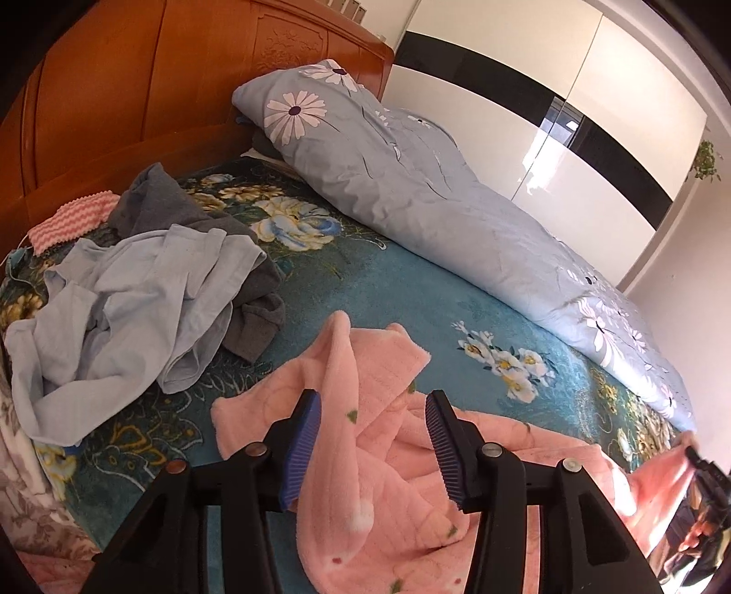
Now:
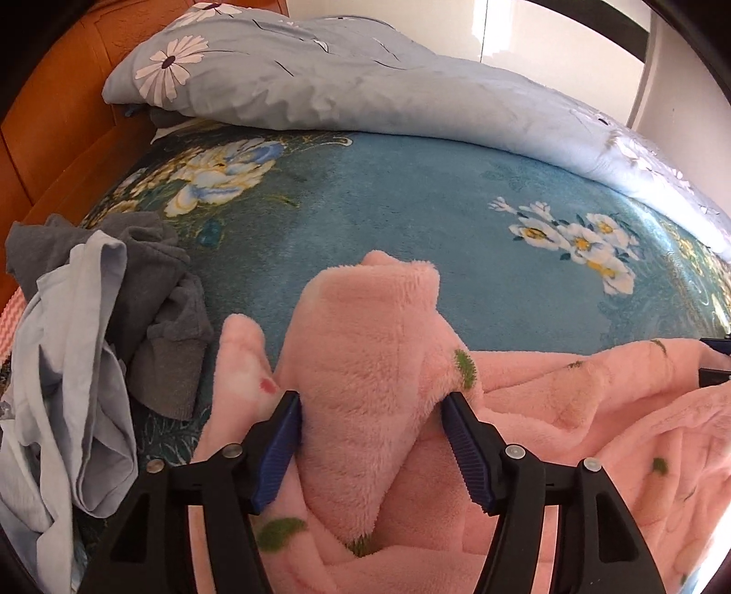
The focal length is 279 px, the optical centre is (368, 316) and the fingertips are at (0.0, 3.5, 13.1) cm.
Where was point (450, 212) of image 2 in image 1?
[426, 320]
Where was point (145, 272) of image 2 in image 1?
[262, 275]
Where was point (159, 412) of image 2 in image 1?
[234, 352]
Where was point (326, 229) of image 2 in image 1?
[354, 302]
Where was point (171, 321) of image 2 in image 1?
[267, 309]
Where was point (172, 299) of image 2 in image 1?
[267, 298]
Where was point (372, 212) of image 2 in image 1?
[383, 302]
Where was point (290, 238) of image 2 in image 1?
[332, 297]
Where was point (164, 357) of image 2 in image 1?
[253, 325]
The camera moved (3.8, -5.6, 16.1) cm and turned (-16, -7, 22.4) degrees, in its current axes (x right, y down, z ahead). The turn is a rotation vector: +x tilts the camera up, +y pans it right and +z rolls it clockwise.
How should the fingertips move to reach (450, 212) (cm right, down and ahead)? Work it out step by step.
Match in image 1: (426, 320)
Lens distortion: small
Without the rotation = (426, 320) rotated by (16, 7, -22.4) degrees = (447, 209)
Shift in x = 447 - 450 = -3 px, too small to triangulate
Estimated depth: about 25.4 cm
Right of the camera: about 8.1 cm
Down from the camera: about -10.3 cm
From the fingertips = (right, down, depth) - fingertips = (8.1, -10.3, 25.4) - (0.0, 3.5, 13.1) = (8.1, -13.8, 12.3) cm
Between the fingers? no
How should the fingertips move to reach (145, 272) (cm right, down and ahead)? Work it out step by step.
Match in image 1: (262, 275)
Lens distortion: too large to triangulate
Estimated depth: about 13.9 cm
Right of the camera: about -14.8 cm
Down from the camera: about -2.9 cm
From the fingertips = (right, down, depth) - fingertips = (-14.8, -2.9, 13.9) - (0.0, 3.5, 13.1) = (-14.8, -6.4, 0.8) cm
Between the fingers? no
